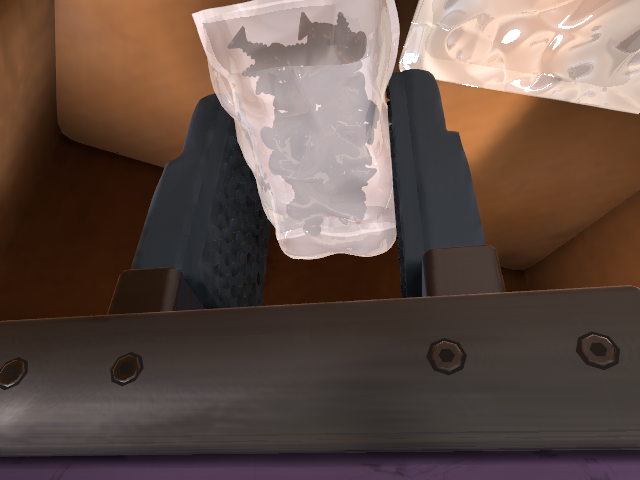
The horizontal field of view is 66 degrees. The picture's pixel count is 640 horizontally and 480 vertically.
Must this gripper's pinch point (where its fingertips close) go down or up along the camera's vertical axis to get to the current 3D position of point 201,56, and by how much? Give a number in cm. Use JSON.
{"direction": "up", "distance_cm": 3.3}

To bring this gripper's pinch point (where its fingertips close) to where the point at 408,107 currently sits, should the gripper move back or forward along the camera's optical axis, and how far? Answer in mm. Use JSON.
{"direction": "back", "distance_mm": 27}

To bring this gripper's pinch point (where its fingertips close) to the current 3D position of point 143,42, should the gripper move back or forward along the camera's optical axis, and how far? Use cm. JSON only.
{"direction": "forward", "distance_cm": 2.5}

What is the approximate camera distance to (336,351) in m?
0.065

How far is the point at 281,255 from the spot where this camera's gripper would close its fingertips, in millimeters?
80

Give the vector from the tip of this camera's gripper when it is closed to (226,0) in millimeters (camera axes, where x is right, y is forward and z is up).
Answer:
(-28, 13, 43)

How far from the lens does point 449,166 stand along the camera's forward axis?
0.090 m

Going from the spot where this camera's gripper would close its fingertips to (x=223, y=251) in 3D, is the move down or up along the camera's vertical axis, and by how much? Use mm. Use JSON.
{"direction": "down", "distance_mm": 28}

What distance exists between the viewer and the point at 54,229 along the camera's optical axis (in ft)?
0.559

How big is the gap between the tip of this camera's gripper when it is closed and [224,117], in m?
0.029

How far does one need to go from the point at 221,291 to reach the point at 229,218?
0.053 feet

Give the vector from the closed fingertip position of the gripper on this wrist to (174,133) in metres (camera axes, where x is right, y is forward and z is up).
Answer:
(-0.055, 0.054, 0.014)

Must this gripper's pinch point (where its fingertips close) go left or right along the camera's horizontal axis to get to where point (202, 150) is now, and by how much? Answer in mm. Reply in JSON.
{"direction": "left", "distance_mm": 26}

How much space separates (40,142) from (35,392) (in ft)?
0.416

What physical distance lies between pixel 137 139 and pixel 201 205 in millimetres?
106

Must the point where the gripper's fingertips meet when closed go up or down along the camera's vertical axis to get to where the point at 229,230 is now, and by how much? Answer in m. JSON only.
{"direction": "down", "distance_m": 0.023}

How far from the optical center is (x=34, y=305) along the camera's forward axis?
0.518ft

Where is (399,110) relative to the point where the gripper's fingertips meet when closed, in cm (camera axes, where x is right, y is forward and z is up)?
(1.6, -2.6, 0.1)

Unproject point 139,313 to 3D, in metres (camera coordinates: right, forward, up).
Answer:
(-0.027, 0.075, -0.011)

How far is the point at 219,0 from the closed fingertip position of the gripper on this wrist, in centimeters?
5.4
